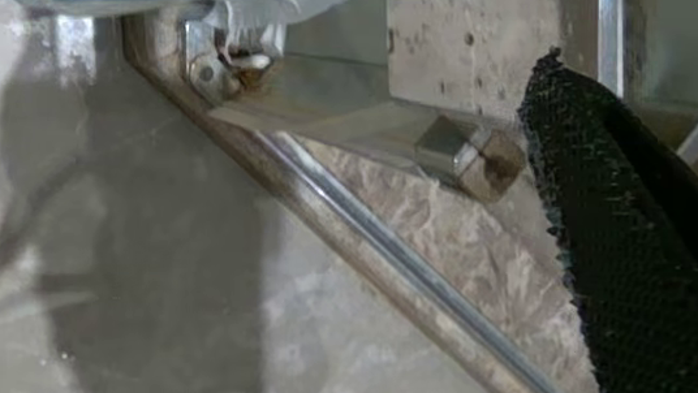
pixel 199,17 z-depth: 437 millimeters
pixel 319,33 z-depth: 342 millimeters
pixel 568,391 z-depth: 624 millimeters
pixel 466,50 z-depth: 261 millimeters
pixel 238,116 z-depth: 419 millimeters
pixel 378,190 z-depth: 529 millimeters
